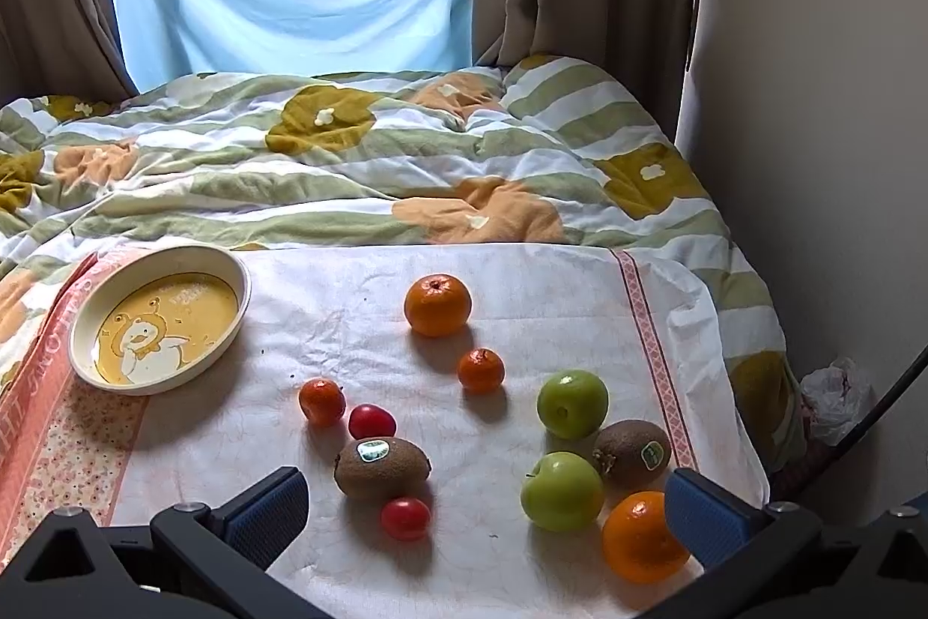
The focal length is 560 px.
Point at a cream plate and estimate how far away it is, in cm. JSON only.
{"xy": [92, 322], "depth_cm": 47.5}
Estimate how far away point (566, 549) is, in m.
0.365
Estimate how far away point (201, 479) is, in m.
0.389
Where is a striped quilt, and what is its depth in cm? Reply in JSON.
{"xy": [324, 180], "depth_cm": 99.4}
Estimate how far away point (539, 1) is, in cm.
117.5
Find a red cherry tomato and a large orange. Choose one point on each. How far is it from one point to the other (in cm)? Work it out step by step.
Red cherry tomato: at (371, 421), depth ≈ 41.1 cm
Large orange: at (438, 305), depth ≈ 48.0 cm
Difference across the image ≈ 10.2 cm
Depth difference = 48.0 - 41.1 = 6.9 cm
Total distance = √(difference across the image² + depth difference²) = √(10.2² + 6.9²) = 12.3 cm
